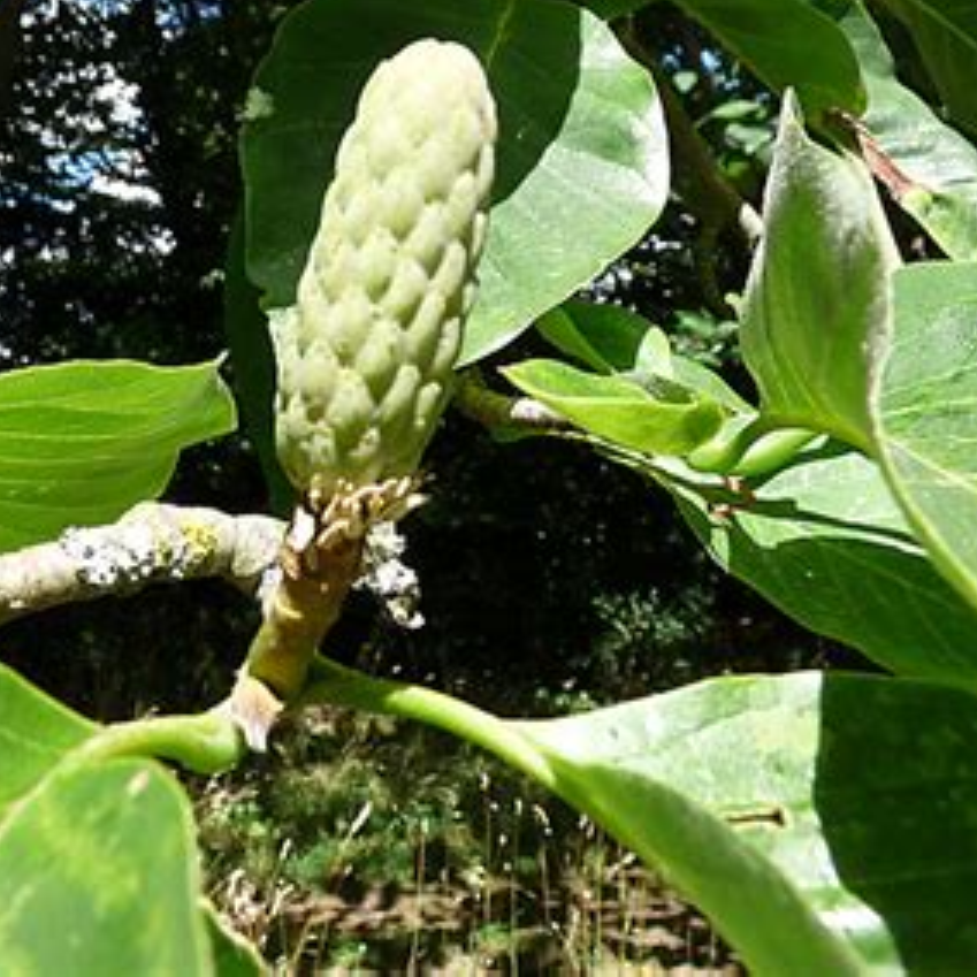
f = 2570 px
Q1. the green leaf at (540, 129) or the green stem at (429, 716) nearer to camera
A1. green stem

Q2. Before I go further, how long is the green cone-shaped fruit at (388, 274), in cm? Just the number.
A2. 8

Q3. how long is the green stem at (429, 716)
[cm] Just the number.
A3. 4

